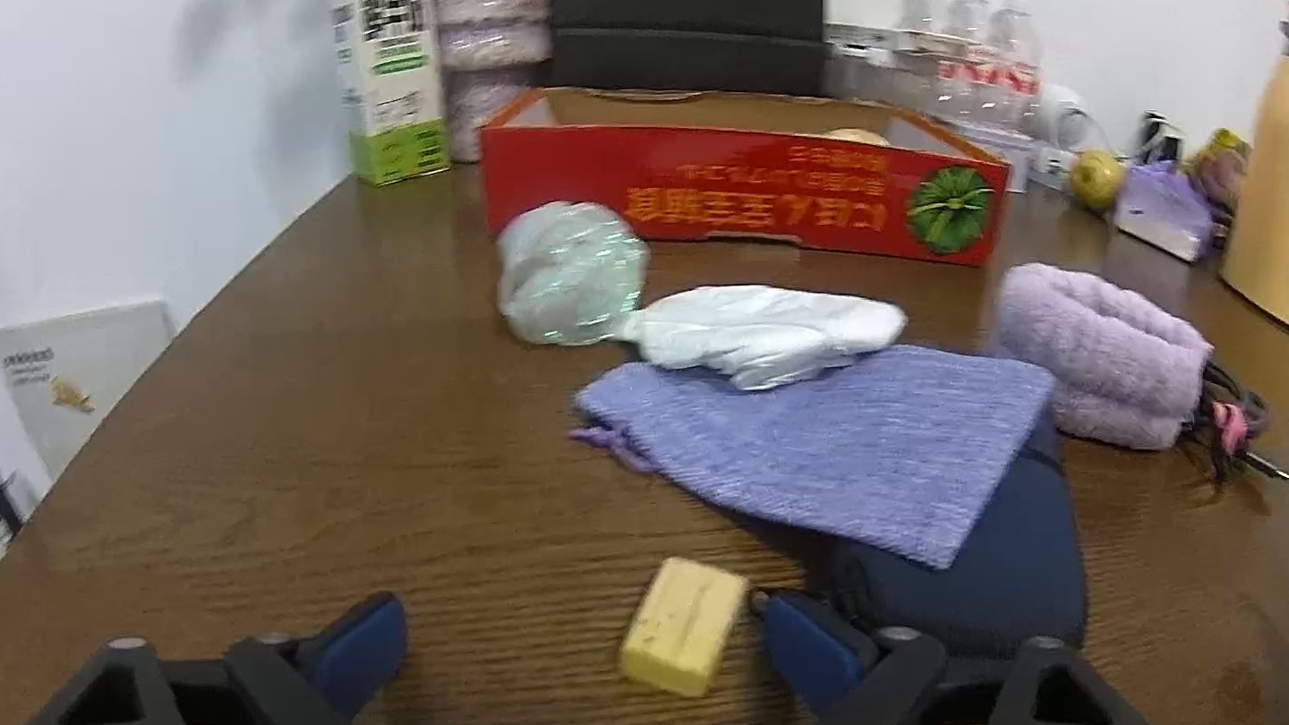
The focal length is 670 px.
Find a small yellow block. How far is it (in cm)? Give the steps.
Pixel: (688, 609)
Edge pixels: (639, 608), (724, 644)
Span in the image = sqrt((724 - 639)^2 + (644 - 608)^2) = 92 px
Real span: about 2.2 cm
Distance = focal length * real span / span in the image = 670 * 2.2 / 92 = 16.0 cm
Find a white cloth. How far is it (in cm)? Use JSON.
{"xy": [763, 335], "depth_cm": 22.3}
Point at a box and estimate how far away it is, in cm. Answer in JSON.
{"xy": [698, 166], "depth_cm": 35.3}
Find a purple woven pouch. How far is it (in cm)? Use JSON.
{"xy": [892, 452], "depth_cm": 17.2}
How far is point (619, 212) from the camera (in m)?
0.376
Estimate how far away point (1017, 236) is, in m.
0.435
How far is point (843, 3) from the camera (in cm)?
58.5
